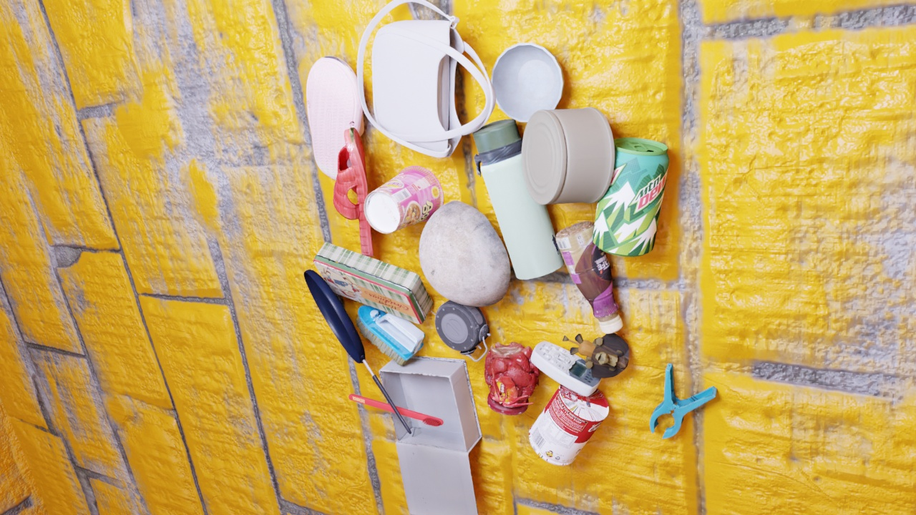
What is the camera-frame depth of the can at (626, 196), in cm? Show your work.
Edge pixels: (642, 138), (619, 255)
Real span parallel to the image plane ≈ 15.9 cm
Span in the image = √((642 − 619)² + (255 − 138)²) = 119 px
Focal length ≈ 660 px
Depth = focal length × real span / span in the image = 660 × 15.9 / 119 = 88.2 cm
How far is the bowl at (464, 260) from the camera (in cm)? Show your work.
Edge pixels: (464, 202), (464, 305)
Real span parallel to the image plane ≈ 16.1 cm
Span in the image = 305 − 202 = 103 px
Depth = focal length × real span / span in the image = 660 × 16.1 / 103 = 103.2 cm
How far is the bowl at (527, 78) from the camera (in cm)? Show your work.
Edge pixels: (525, 43), (525, 122)
Real span parallel to the image plane ≈ 11.1 cm
Span in the image = 122 − 43 = 79 px
Depth = focal length × real span / span in the image = 660 × 11.1 / 79 = 92.7 cm
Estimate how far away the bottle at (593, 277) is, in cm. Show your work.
Edge pixels: (570, 225), (618, 331)
Real span parallel to the image plane ≈ 16.9 cm
Span in the image = √((618 − 570)² + (331 − 225)²) = 116 px
Depth = focal length × real span / span in the image = 660 × 16.9 / 116 = 96.2 cm
